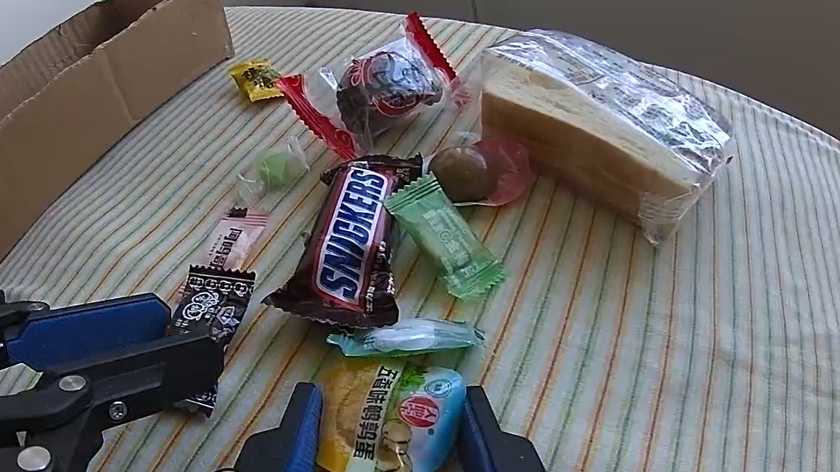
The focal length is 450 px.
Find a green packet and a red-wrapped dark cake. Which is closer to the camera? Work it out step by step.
Green packet: pixel (446, 239), depth ≈ 15.3 cm
Red-wrapped dark cake: pixel (388, 90), depth ≈ 18.3 cm
Compare the depths: 15.3 < 18.3
Closer: green packet
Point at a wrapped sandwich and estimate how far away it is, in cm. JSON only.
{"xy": [599, 145], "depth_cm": 14.8}
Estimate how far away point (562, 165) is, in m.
0.17
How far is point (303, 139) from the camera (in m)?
0.21
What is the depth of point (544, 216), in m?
0.17
